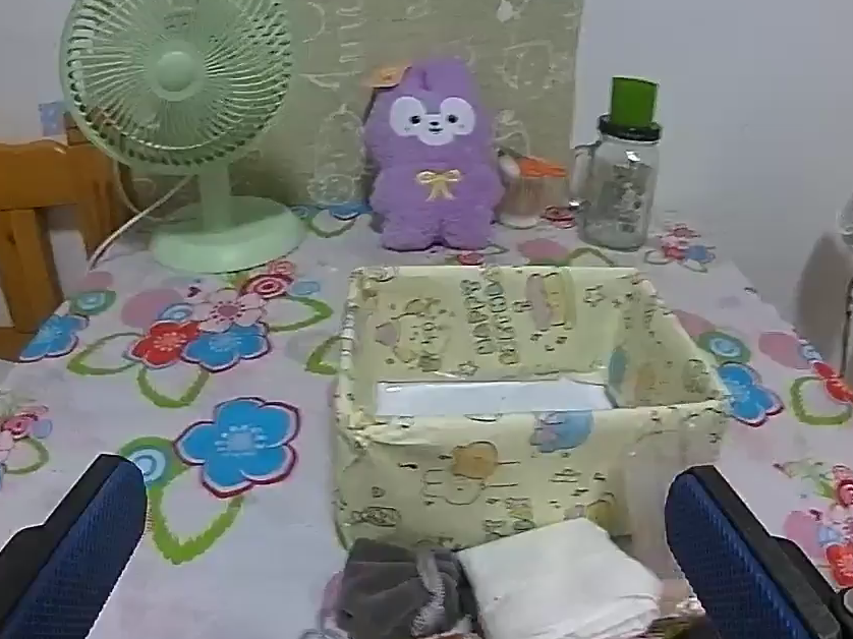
Planning a pinch grasp: is the purple plush toy at (427, 132) narrower than the 6 cm finger gap?
No.
Camera distance of the green desk fan at (178, 46), in centimetres? Digits only.
46.7
Which one is closer up, the purple plush toy at (427, 132) or the yellow cartoon-print fabric box at (455, 482)?
yellow cartoon-print fabric box
